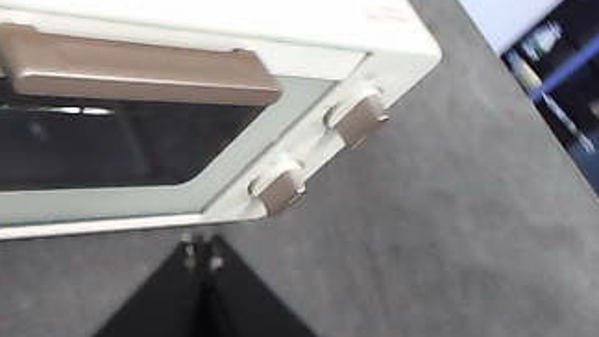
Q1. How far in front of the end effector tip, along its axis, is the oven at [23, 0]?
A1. It's 18.8 cm.

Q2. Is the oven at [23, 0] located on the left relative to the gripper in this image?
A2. yes

